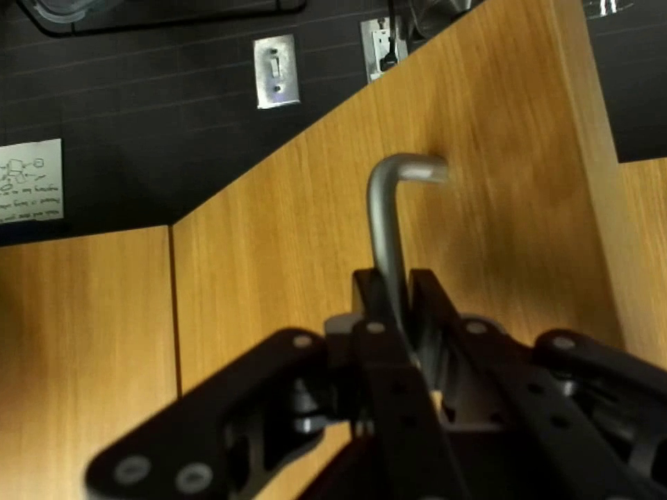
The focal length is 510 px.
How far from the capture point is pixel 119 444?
0.09 m

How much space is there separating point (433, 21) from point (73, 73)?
55.8cm

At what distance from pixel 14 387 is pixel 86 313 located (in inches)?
3.27

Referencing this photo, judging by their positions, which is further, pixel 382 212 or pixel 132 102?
pixel 132 102

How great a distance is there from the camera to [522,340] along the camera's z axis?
158mm

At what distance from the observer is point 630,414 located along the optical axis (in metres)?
0.11

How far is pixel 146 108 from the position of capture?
30.14 inches

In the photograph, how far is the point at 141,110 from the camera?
766 mm

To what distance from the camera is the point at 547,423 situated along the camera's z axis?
8.9cm

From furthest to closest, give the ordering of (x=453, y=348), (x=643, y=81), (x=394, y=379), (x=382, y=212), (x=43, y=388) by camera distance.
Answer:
(x=643, y=81) → (x=43, y=388) → (x=382, y=212) → (x=453, y=348) → (x=394, y=379)

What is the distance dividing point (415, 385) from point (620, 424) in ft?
0.16

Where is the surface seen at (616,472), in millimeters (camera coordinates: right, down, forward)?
(41, 32, 76)

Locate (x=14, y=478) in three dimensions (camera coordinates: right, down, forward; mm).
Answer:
(-248, 178, 383)

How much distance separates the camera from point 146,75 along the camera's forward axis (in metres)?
0.78

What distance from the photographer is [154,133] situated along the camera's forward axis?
758mm

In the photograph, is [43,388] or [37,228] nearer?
[43,388]

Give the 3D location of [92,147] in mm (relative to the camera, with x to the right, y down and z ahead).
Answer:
(-367, -156, 756)

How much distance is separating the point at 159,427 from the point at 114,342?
1.107 ft

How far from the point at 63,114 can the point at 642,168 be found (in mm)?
761

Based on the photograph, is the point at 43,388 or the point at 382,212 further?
the point at 43,388

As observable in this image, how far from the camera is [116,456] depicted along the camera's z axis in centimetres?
8.2

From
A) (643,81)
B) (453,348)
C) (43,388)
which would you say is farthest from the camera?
(643,81)

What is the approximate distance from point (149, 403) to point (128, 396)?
18mm
